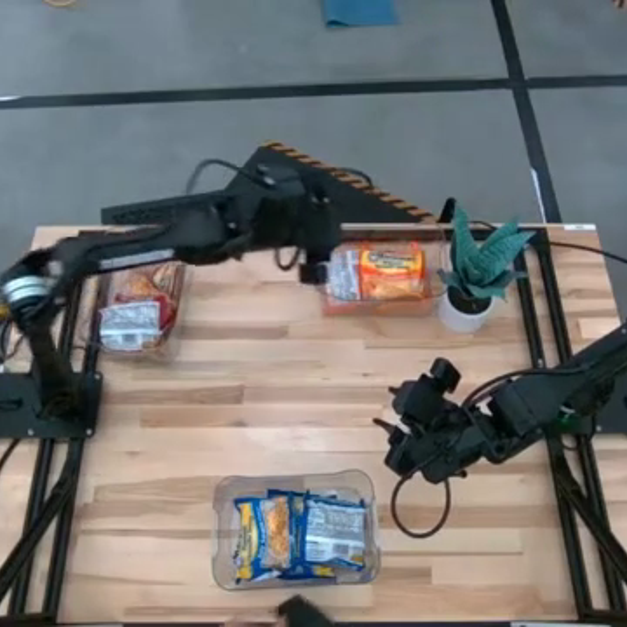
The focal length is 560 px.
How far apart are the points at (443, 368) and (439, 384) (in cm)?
2.8
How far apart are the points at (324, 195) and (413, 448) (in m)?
0.40
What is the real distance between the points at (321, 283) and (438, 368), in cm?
22.1
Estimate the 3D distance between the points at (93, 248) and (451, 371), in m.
0.53
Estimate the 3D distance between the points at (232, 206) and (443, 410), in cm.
40.8
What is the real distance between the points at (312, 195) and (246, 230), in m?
0.16
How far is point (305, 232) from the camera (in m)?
0.82
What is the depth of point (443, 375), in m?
0.82
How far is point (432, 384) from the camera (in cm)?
82.3
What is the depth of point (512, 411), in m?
0.68
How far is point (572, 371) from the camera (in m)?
0.67
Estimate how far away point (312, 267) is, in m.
0.87
